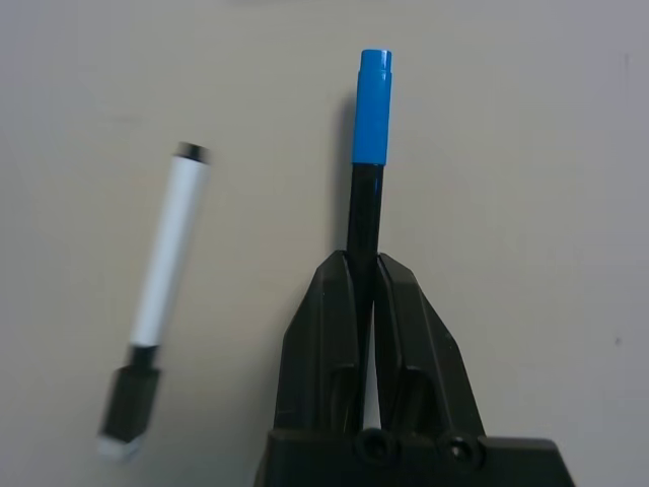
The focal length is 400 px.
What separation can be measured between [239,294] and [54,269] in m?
0.083

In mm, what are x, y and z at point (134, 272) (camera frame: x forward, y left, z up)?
(159, 76, -11)

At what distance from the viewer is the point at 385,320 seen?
0.096 m

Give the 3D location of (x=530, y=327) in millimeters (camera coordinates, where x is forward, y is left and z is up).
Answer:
(132, -69, -27)

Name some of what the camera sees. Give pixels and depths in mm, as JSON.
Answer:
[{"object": "blue-capped pen", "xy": [371, 123], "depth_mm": 115}]

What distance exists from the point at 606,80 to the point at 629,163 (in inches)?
1.10

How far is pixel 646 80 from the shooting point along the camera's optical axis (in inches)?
4.97

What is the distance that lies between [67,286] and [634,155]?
21.5 cm

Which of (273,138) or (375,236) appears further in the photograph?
(273,138)

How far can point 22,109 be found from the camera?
0.554 ft

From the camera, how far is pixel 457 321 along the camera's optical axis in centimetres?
13.6

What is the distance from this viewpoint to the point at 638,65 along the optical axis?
0.127m

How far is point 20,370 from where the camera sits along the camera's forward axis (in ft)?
0.557

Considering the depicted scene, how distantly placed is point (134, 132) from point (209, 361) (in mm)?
96

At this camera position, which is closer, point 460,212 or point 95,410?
point 460,212

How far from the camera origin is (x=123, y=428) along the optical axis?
0.156m

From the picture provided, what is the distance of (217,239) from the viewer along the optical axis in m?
0.152
